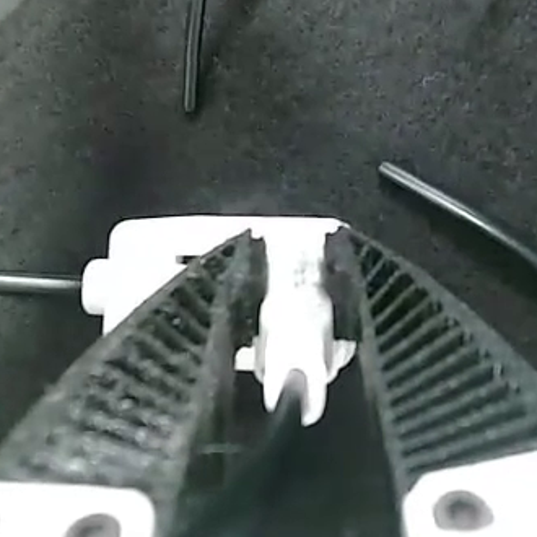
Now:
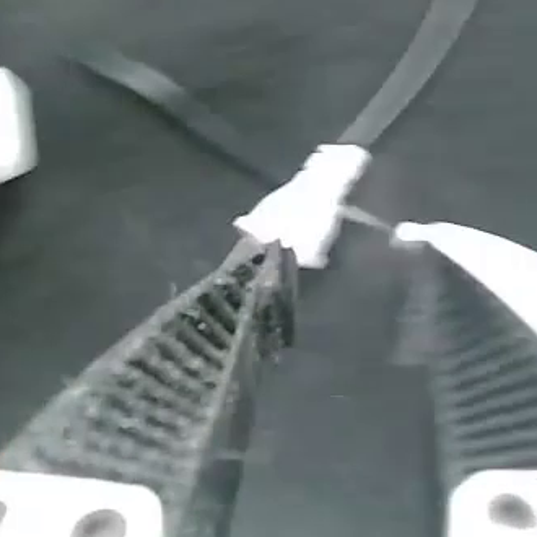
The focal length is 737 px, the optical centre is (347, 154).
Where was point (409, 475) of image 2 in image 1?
out of view
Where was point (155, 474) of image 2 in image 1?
on the gripper
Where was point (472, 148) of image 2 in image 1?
out of view
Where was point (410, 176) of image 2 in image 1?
out of view
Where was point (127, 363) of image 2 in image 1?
on the gripper
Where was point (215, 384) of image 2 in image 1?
on the gripper
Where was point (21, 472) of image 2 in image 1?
on the gripper
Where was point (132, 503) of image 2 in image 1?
on the gripper
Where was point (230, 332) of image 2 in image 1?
on the gripper
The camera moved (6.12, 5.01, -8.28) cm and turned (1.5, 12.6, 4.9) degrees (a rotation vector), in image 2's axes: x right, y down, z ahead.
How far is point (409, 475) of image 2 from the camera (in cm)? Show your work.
Same point in image 1: out of view, so can't triangulate
Estimated depth ≈ 22.0 cm
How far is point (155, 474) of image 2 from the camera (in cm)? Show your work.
Same point in image 1: it moves with the camera, so can't triangulate
Estimated depth ≈ 8.0 cm
